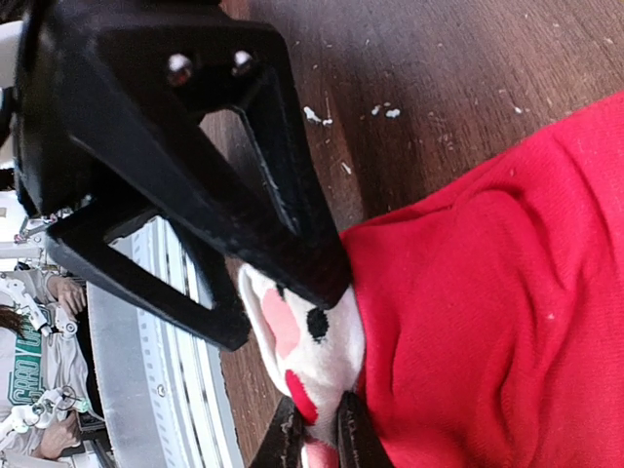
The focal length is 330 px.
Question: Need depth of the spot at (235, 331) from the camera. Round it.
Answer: 11 cm

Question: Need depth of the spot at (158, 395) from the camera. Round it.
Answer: 22 cm

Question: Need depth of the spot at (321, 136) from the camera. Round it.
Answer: 12 cm

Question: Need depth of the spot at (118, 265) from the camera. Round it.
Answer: 9 cm

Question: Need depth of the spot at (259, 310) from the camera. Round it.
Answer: 9 cm

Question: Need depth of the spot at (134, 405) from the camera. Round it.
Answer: 29 cm

